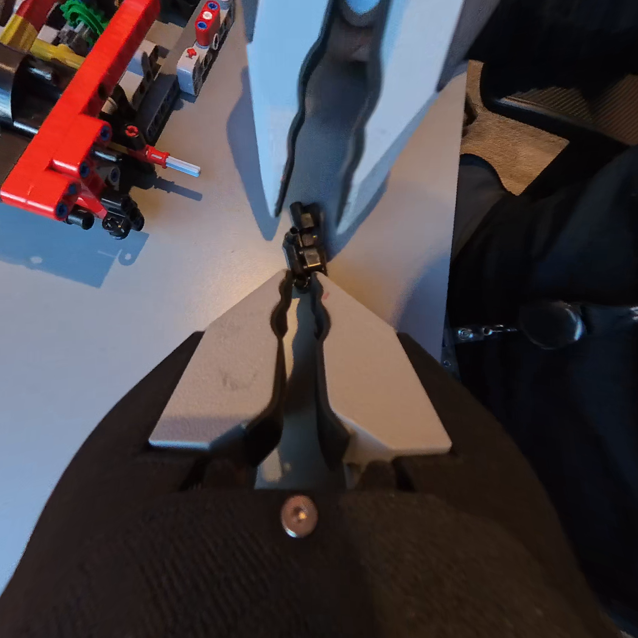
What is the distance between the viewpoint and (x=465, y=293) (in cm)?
25.9

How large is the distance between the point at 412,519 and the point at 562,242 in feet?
0.75

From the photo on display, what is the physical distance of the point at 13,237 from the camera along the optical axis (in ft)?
0.41

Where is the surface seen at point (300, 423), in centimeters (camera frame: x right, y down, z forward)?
(-0.9, 4.8, 14.3)

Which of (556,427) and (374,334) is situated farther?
(556,427)

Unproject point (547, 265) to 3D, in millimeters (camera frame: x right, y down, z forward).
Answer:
(151, -36, 210)

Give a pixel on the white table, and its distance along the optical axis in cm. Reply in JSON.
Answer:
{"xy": [57, 333], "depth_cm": 12.2}

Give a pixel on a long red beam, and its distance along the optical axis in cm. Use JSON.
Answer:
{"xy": [97, 97], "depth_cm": 10.1}

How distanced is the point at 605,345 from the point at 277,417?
195 mm

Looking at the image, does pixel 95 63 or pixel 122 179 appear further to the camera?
pixel 122 179

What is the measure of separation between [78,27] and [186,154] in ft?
0.21

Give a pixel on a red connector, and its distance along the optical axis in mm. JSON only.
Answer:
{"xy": [207, 42], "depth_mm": 153}

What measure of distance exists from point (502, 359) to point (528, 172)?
1353 millimetres

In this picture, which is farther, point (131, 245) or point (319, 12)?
point (131, 245)

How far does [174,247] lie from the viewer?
0.14 meters

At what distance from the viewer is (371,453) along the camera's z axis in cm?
6.8

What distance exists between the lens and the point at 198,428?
0.221 ft

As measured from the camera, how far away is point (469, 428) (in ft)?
0.23

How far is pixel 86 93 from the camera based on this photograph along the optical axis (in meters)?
0.10

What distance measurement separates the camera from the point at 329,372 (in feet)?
0.27
